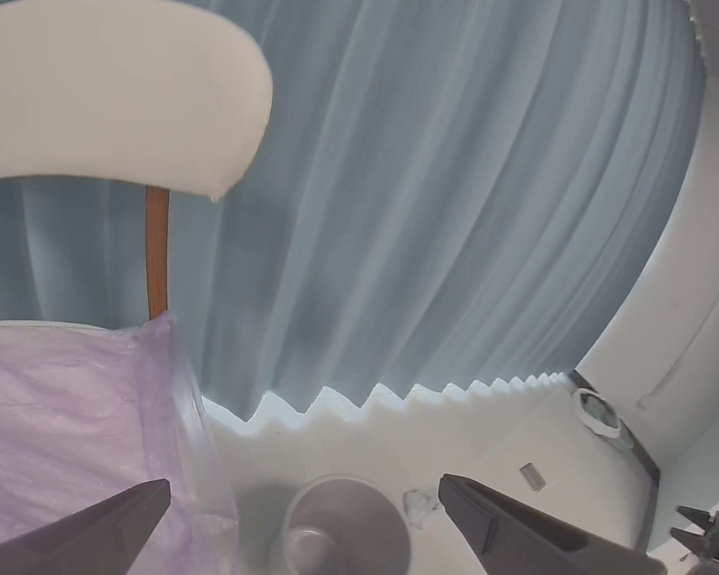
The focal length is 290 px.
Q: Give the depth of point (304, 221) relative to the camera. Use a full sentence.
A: Point (304, 221) appears at a camera distance of 478 millimeters.
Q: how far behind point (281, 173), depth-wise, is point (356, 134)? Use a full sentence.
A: The depth gap between point (281, 173) and the farther point (356, 134) is 79 millimeters.
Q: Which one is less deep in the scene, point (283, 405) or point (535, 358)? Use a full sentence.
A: Looking at point (283, 405) and point (535, 358), what sits nearer the lens is point (283, 405).
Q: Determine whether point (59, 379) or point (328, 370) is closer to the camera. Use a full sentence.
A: Measured from the camera, the closer of point (59, 379) and point (328, 370) is point (59, 379).
